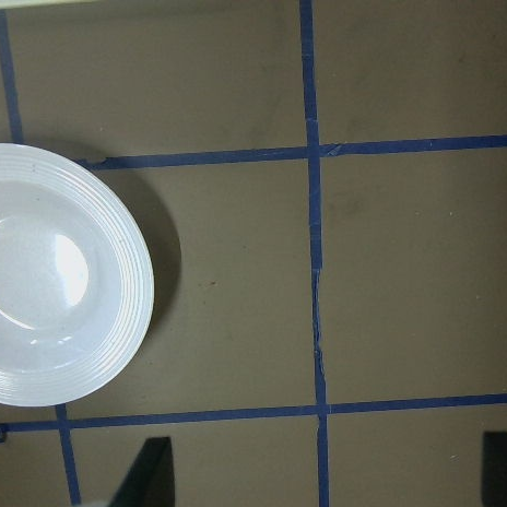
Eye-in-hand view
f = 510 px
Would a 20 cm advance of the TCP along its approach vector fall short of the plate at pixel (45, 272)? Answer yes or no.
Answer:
Yes
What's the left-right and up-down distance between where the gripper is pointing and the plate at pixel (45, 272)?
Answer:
22 cm to the left, 2 cm up
